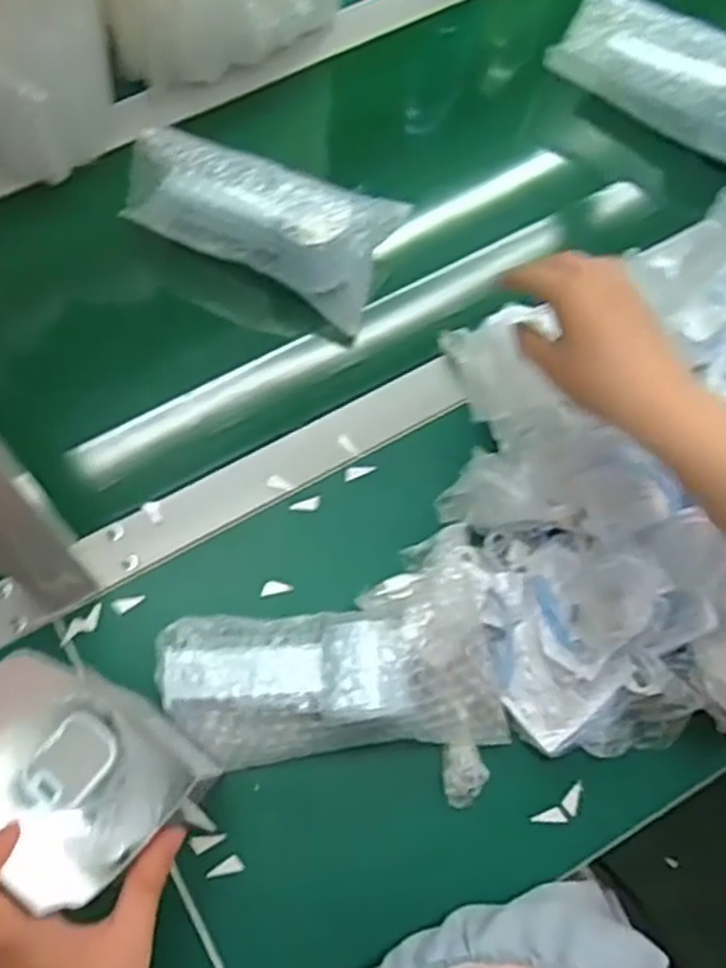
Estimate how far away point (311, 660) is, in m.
0.46
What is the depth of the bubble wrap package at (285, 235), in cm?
60.0
